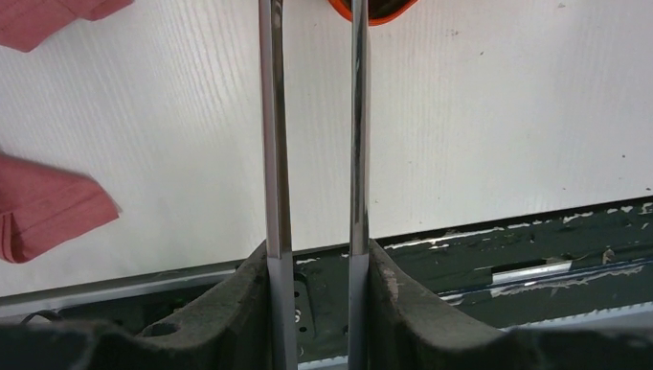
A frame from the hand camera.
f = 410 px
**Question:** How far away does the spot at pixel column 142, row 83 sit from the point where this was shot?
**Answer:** 24.6 centimeters.

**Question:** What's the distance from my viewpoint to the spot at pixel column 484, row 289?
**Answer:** 35.3 centimeters.

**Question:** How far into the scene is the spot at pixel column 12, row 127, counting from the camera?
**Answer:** 25.0 centimeters.

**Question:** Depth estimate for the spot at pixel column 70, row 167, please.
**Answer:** 26.6 centimeters.

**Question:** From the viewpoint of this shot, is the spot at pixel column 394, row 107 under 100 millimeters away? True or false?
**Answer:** False.

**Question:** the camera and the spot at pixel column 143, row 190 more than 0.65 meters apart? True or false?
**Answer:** False.

